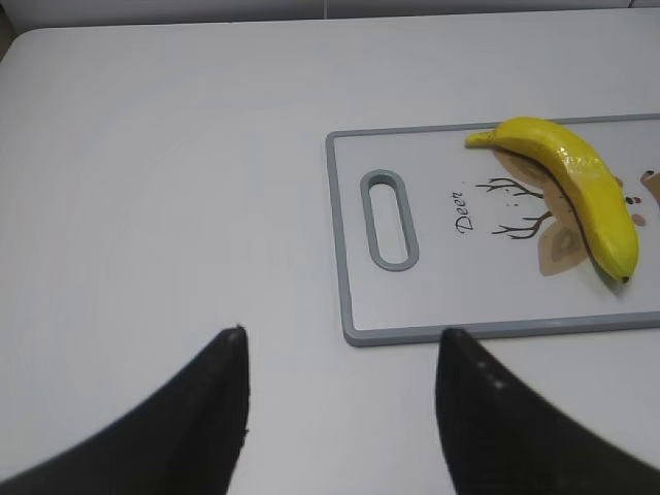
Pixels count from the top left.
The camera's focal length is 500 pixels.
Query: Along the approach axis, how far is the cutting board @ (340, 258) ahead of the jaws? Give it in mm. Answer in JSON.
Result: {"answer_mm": 279}
